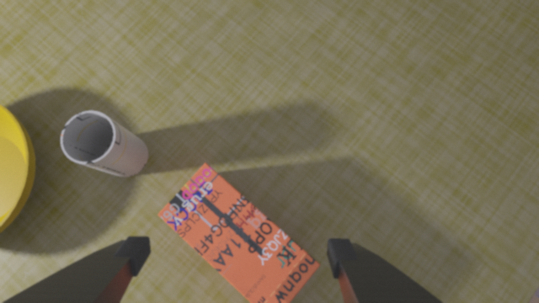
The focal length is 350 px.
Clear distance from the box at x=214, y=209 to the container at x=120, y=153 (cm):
5.3
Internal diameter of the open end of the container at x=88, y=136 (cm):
3.8
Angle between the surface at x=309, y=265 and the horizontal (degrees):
0
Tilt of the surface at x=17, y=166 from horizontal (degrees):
0
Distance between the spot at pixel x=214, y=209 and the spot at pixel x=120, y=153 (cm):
8.6
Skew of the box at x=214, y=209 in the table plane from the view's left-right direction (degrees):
41
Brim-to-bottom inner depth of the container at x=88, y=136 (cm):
6.4
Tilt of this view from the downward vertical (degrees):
12
